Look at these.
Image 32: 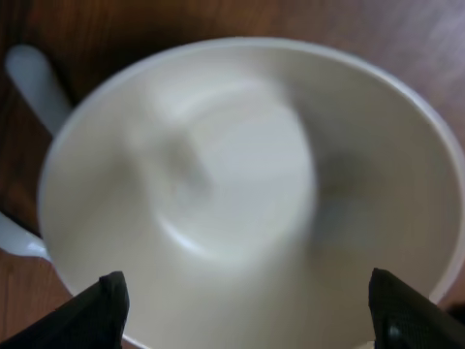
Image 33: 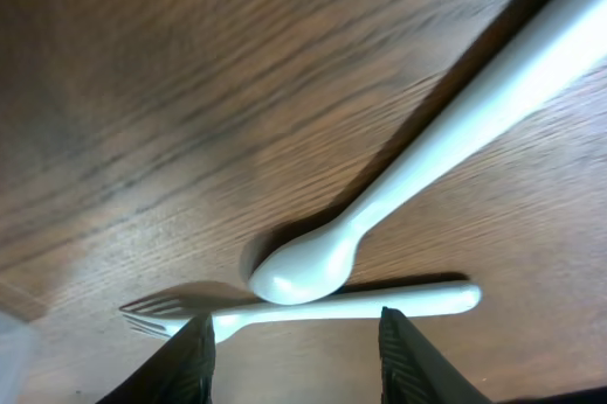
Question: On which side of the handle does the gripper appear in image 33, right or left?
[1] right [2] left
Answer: 2

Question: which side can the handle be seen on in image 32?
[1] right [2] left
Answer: 2

